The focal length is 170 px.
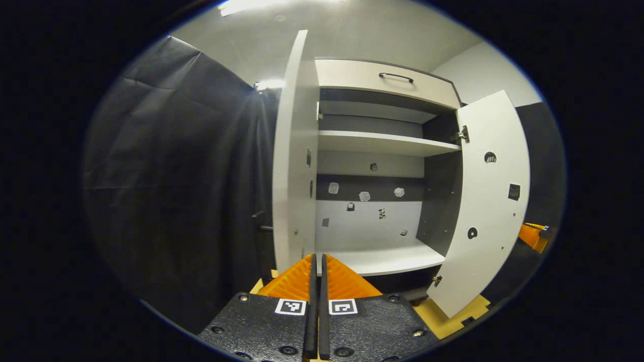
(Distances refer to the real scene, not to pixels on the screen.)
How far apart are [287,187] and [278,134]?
5.7 cm

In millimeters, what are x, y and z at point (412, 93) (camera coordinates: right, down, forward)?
(259, -286, 350)

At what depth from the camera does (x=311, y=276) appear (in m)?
0.10

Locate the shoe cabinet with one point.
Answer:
[383, 146]

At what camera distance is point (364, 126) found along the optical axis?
1.954 ft

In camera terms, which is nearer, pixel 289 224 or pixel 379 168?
pixel 289 224

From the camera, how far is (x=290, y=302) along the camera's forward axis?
0.06 metres

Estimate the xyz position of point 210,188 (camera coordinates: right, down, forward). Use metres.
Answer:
(-0.514, 0.035, 0.623)

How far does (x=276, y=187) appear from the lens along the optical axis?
0.15m

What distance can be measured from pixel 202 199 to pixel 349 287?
0.74 m

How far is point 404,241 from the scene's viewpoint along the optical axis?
62.2 centimetres

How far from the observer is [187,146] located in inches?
19.87

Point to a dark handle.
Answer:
[397,77]

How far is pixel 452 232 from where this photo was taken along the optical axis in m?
0.39

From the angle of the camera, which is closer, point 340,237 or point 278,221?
point 278,221

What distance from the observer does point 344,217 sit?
2.045 ft

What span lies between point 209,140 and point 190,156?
0.14 m

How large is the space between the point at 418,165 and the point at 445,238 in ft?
1.16
